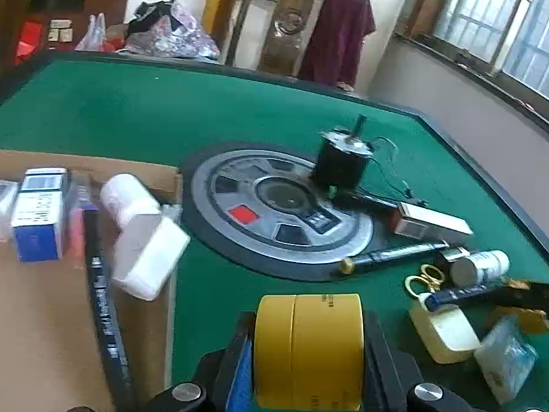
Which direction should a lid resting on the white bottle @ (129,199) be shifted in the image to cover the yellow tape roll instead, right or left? right
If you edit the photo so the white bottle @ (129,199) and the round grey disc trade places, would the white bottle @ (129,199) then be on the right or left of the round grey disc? right
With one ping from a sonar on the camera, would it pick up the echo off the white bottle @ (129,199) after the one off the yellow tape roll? yes
